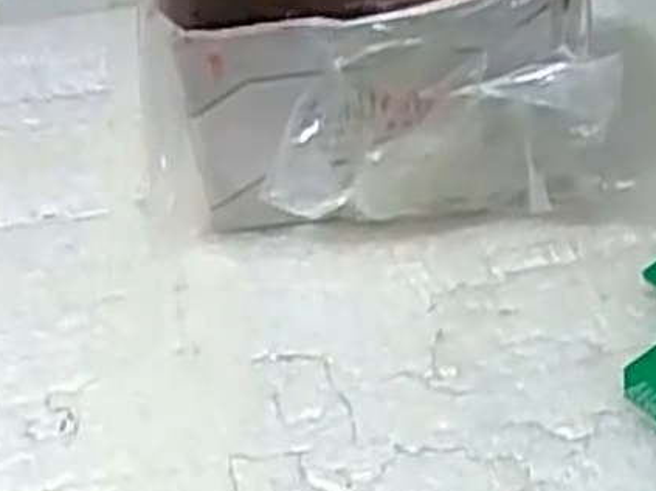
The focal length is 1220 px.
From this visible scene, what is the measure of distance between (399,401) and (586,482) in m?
0.056

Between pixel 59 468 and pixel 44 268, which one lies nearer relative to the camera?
pixel 59 468

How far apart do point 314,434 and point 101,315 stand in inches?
3.13

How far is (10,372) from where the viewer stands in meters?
0.354

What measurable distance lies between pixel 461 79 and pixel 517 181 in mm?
45

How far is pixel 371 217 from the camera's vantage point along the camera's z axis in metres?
0.387

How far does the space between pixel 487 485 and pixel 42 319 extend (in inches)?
5.67

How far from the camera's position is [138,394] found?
13.78 inches

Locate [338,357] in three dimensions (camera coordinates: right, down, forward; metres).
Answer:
(0.003, 0.032, 0.354)

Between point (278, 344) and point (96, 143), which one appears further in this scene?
point (96, 143)

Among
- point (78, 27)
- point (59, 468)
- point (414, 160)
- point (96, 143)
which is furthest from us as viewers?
point (78, 27)

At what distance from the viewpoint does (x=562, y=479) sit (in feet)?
1.054

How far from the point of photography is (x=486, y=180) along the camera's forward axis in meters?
0.383

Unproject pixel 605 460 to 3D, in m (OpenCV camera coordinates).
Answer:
(0.074, 0.058, 0.325)

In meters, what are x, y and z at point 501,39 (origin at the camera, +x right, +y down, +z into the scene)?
(0.051, -0.061, 0.359)

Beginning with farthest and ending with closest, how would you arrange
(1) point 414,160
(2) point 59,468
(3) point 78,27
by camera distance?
(3) point 78,27 → (1) point 414,160 → (2) point 59,468

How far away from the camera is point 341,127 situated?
14.68 inches

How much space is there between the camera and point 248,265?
15.18 inches

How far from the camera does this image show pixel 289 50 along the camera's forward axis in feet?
1.156

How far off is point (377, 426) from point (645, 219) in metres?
0.120

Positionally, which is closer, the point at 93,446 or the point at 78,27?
the point at 93,446

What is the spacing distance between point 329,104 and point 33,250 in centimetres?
10.9

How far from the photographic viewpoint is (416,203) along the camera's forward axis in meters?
0.384
